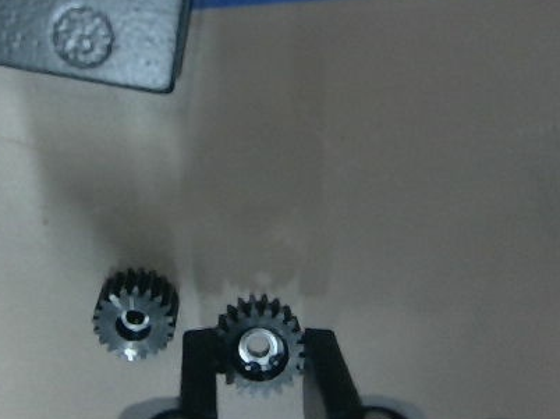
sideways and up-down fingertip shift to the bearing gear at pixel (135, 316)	3.2 cm left, 0.9 cm up
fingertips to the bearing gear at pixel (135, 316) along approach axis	1.1 cm
